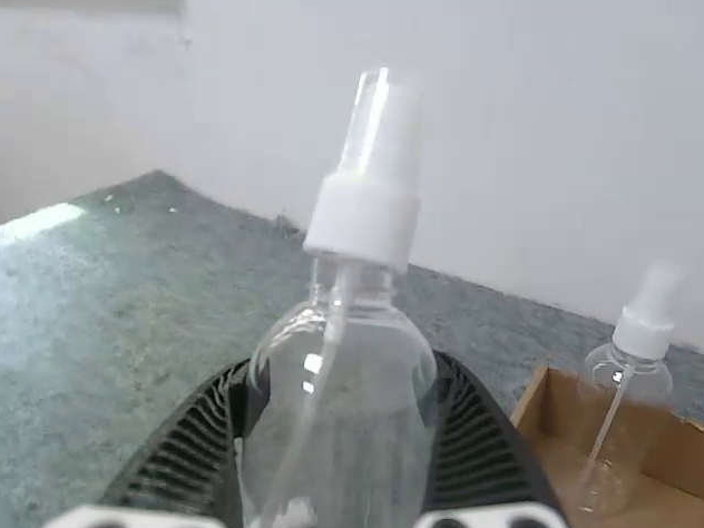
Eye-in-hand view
the depth at point (427, 139), in cm? ~46.5 centimetres.
Need depth of point (170, 91) from the camera. Use cm. ~61.7 centimetres.
Camera distance of point (583, 241), in cm? ~42.2 centimetres.
Estimate how far from the lens point (466, 311) is. Use cm. ~44.1 centimetres.
Need depth of point (583, 27) from the camera. Use cm. ~36.9 centimetres.
What's the depth to point (94, 76), in cm? ~67.9 centimetres.
Please estimate how far point (583, 27) lies from point (466, 311). Use cm. ~23.8 centimetres.
